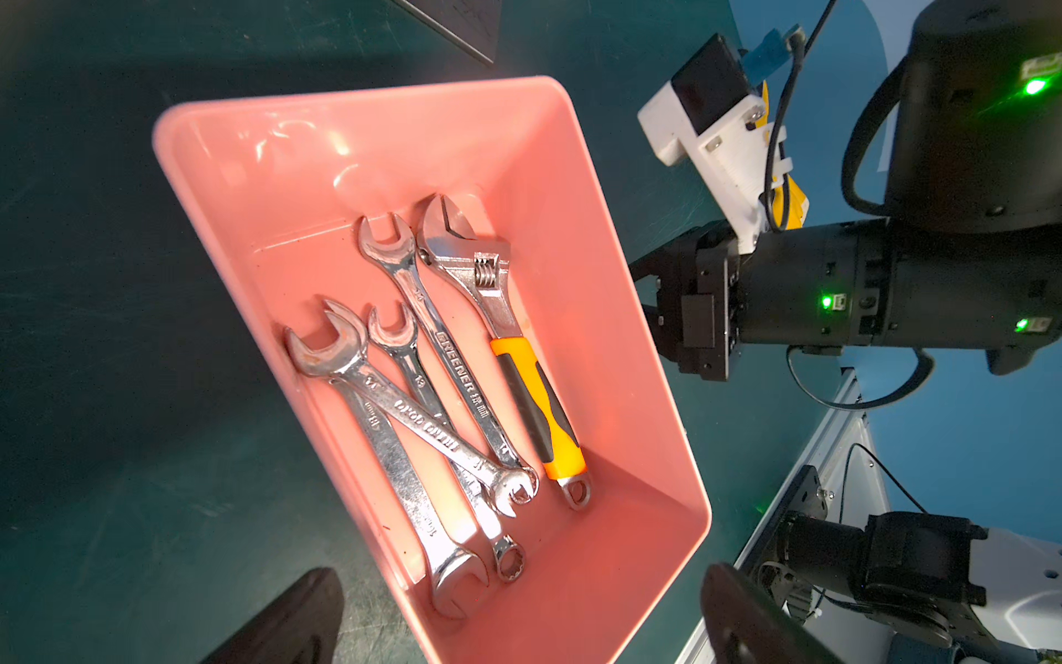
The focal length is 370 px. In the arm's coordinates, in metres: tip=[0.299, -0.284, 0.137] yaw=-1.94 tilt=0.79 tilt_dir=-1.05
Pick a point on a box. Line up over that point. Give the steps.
Box: at (258, 172)
Going straight down, the gripper lands at: (404, 467)
Error right in the image ≈ -0.067 m
Error up in the image ≈ 0.108 m
Image right, in the arm's axes = (cos(yaw), sin(yaw)) = (cos(-1.94), sin(-1.94)) = (-0.361, -0.933)
Image up, in the arm's axes = (-sin(yaw), cos(yaw)) = (0.933, -0.361)
Move = error right × image right + error up × image up = -0.067 × (-0.361, -0.933) + 0.108 × (0.933, -0.361) = (0.125, 0.024) m
Target = tip + move = (0.299, -0.284) + (0.125, 0.024) = (0.424, -0.260) m
Length of the move = √(0.125² + 0.024²) = 0.127 m
Already lined up (within 0.02 m)? 0.127 ≥ 0.02, so no
